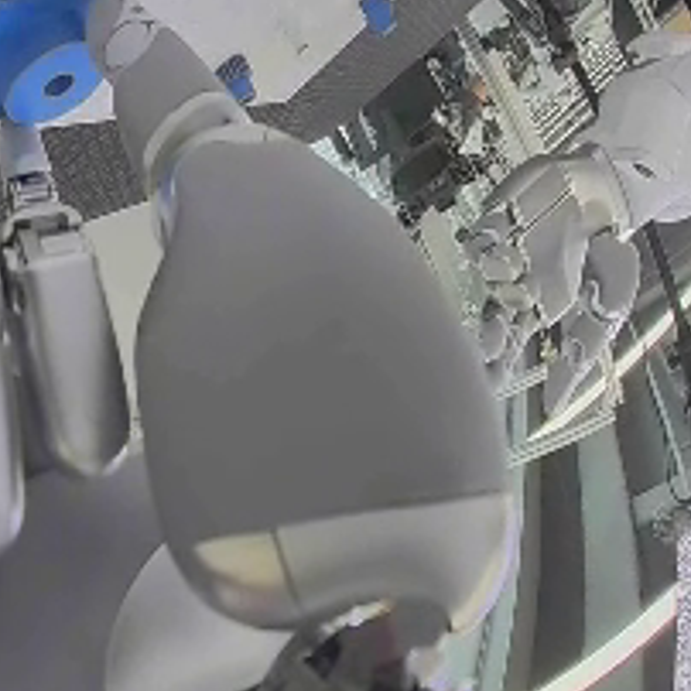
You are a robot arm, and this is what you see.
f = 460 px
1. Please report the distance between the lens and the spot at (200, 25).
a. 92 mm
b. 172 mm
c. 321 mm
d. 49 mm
b
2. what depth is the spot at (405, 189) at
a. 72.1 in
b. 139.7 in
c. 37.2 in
a
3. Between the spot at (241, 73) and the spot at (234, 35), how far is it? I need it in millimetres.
22 mm
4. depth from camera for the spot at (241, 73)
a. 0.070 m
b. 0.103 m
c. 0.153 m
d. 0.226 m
d
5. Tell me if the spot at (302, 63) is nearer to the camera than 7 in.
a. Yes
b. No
b
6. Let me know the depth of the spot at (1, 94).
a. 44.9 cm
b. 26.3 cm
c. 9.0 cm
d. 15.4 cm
c
